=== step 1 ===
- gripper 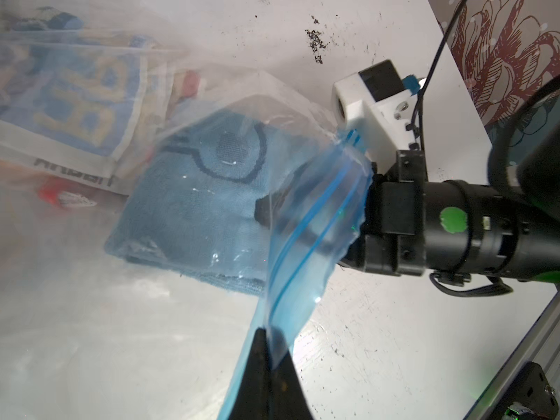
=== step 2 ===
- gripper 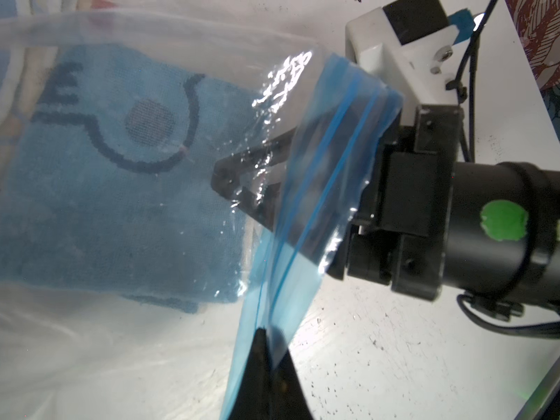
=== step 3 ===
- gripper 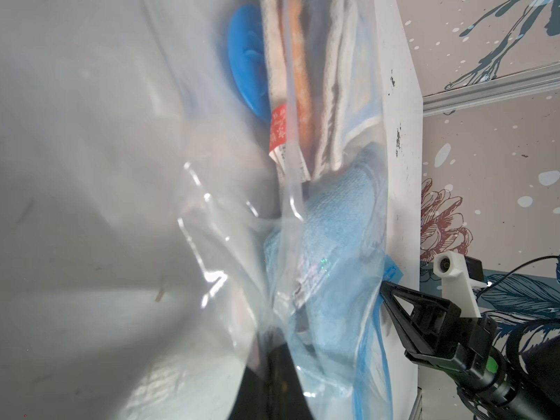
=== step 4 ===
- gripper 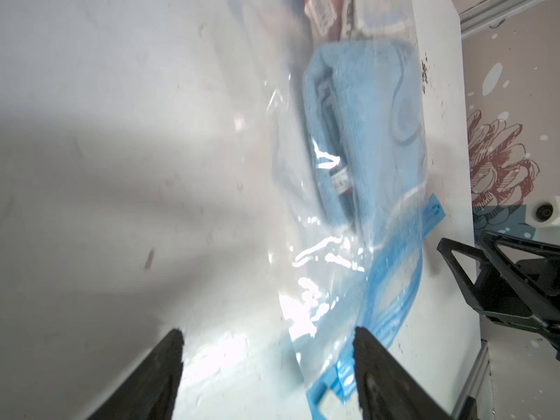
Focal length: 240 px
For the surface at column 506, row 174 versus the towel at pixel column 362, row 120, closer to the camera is the towel at pixel column 362, row 120.
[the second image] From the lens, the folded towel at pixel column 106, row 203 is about 13.5 cm away.
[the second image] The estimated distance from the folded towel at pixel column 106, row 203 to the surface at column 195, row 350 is 10.9 cm.
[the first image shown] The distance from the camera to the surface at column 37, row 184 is 17.7 cm.
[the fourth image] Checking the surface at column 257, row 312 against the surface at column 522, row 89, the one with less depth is the surface at column 257, row 312.
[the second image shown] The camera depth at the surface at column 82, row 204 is 13.2 cm.
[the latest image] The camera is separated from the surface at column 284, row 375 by 14.8 cm.
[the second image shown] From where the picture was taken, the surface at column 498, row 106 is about 33.5 cm away.
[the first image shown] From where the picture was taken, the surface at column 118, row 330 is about 18.5 cm away.
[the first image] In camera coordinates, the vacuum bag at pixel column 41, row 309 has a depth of 16.8 cm.
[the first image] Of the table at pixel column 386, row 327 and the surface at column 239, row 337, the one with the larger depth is the table at pixel column 386, row 327.
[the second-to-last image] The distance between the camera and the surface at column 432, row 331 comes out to 28.4 cm.
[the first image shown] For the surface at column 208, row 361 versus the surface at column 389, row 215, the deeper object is the surface at column 208, row 361.
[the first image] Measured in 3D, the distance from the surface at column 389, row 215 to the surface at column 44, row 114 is 27.5 cm.
